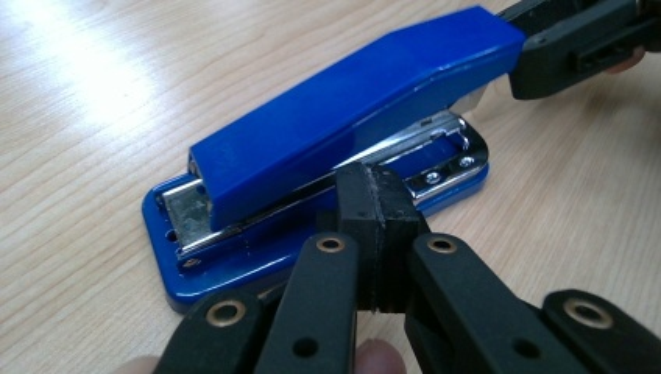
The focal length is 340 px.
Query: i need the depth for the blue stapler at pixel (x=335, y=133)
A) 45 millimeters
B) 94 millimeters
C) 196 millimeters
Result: B)
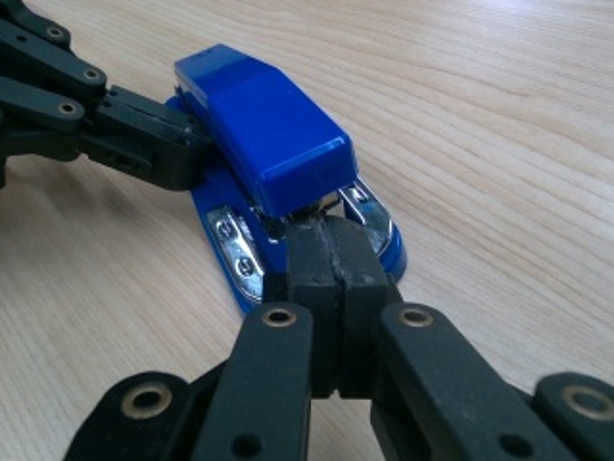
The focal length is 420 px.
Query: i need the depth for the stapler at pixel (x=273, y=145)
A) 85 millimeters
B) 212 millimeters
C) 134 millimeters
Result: A)
